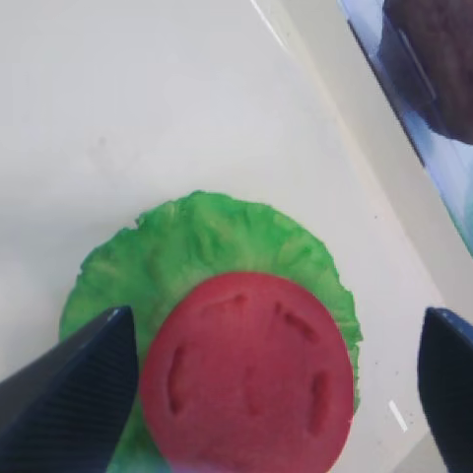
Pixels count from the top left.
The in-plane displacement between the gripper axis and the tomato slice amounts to 1.0 cm left and 4.5 cm down.
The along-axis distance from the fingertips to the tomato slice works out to 3.2 cm.
